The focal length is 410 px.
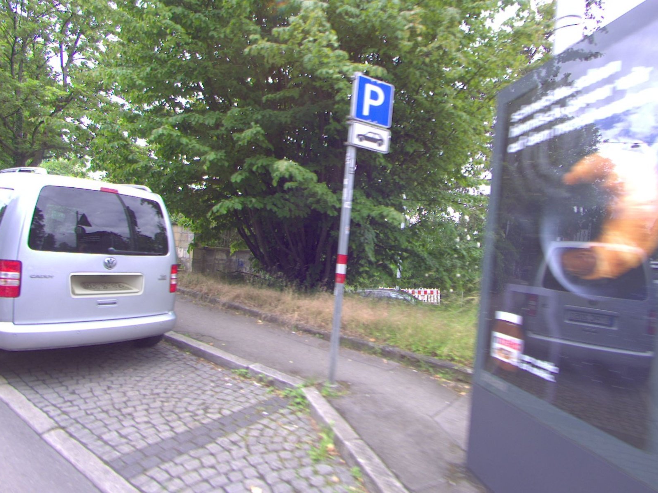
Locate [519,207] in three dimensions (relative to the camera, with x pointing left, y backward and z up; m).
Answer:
(-1.17, -2.44, 0.23)

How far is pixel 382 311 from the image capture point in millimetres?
6031

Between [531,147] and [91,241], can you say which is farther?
[91,241]

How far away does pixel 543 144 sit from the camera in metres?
2.27

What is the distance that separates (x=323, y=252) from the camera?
9356 mm

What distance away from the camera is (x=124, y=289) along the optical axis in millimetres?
4146

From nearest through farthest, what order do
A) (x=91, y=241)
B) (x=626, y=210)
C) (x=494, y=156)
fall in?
(x=626, y=210), (x=494, y=156), (x=91, y=241)

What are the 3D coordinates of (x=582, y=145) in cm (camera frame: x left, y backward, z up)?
(-128, -200, 49)

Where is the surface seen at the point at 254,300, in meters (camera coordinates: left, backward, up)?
(1.27, -7.02, -0.90)

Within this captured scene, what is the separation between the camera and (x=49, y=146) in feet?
59.9

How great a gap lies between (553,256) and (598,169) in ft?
1.59

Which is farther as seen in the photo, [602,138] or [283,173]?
[283,173]

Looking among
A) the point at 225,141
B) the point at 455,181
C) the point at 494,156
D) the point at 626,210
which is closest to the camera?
the point at 626,210

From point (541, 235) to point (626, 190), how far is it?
548 millimetres

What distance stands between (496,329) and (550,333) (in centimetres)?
50

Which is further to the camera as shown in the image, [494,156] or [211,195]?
[211,195]

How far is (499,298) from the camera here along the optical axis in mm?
2492

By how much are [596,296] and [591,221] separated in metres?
0.35

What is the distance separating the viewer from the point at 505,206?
2.58m

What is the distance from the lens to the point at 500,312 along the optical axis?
2.50 meters

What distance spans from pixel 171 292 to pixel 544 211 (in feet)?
12.9

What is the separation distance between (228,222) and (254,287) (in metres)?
2.89

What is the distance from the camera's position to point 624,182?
1749 millimetres
